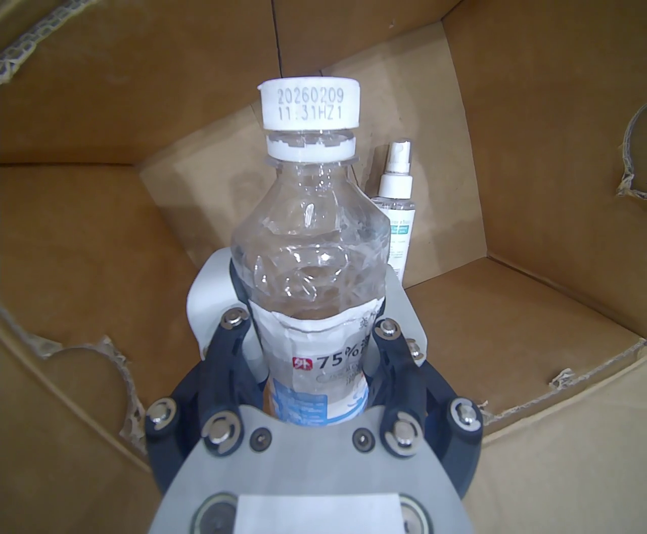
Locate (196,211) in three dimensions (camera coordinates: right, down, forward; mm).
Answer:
(-109, -55, 222)

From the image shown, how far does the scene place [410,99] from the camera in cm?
20.0

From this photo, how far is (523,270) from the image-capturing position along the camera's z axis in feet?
0.700

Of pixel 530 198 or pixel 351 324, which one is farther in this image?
pixel 530 198

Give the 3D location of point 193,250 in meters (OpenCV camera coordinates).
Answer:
(-0.119, -0.019, 0.235)

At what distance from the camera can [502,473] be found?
0.349 feet

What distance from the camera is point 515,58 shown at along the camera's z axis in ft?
0.459

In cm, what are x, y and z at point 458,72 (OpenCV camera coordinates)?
(12.1, -16.7, 19.2)

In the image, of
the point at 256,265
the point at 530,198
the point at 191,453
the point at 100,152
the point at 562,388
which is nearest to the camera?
the point at 191,453

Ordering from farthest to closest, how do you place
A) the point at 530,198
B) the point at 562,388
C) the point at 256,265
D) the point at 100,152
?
the point at 530,198 → the point at 100,152 → the point at 562,388 → the point at 256,265

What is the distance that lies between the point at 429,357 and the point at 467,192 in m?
0.164

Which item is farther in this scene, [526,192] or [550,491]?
[526,192]

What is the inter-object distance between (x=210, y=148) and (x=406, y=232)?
0.183 metres

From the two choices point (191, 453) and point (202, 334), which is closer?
point (191, 453)

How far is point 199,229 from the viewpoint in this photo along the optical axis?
0.228 m

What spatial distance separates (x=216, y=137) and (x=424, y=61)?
18.5cm

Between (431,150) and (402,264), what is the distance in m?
0.107

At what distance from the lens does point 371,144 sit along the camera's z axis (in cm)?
21.1

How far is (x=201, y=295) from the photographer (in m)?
0.099

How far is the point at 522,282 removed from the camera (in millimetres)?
208

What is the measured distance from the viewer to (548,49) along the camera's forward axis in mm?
117

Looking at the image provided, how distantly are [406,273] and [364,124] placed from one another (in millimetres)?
151

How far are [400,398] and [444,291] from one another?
20.2 centimetres
